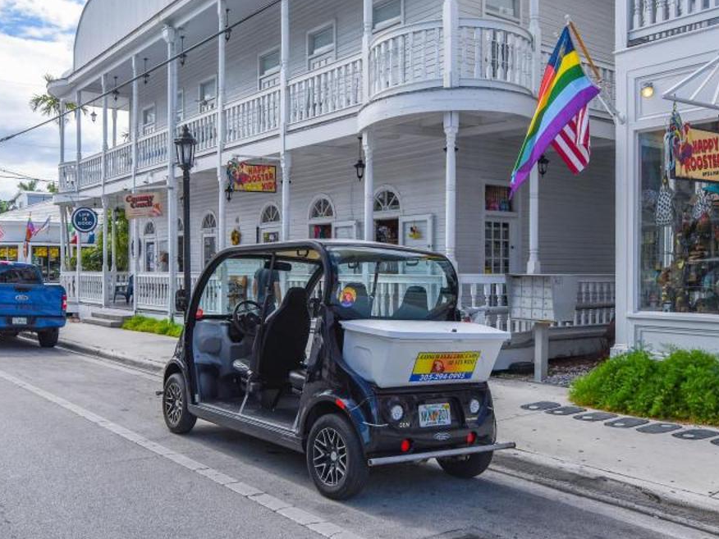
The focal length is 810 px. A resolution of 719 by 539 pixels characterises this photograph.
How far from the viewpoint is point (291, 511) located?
5.66m

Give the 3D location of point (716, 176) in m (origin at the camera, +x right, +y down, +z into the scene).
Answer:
(4.09, -1.07, 9.45)

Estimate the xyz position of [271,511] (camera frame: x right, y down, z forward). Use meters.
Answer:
(-0.63, 1.70, 5.65)

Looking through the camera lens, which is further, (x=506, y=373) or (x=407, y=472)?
(x=506, y=373)

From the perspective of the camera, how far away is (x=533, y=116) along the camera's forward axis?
440 inches

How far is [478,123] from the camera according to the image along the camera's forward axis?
1314cm

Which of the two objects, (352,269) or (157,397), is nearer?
(352,269)

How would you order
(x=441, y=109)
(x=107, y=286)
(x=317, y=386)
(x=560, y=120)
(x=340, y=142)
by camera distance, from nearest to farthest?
(x=317, y=386) → (x=560, y=120) → (x=441, y=109) → (x=340, y=142) → (x=107, y=286)

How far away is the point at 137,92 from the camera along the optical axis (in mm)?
24377

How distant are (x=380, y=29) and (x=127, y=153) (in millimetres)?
10152

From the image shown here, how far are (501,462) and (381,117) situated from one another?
6.91 meters

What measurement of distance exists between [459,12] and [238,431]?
8278 millimetres

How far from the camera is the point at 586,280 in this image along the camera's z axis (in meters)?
12.4

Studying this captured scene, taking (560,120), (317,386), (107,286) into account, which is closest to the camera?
(317,386)

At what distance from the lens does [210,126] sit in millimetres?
19200

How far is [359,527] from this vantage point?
5.35 meters

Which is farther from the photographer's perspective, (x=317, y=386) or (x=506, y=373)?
(x=506, y=373)

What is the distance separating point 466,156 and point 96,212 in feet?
35.6

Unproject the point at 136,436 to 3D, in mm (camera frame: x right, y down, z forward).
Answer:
(-2268, 1683, 8091)

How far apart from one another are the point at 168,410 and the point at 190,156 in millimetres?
7405

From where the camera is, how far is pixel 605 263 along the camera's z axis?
17084 millimetres

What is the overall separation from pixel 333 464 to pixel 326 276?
1422 mm

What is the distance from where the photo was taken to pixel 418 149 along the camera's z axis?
15715 millimetres
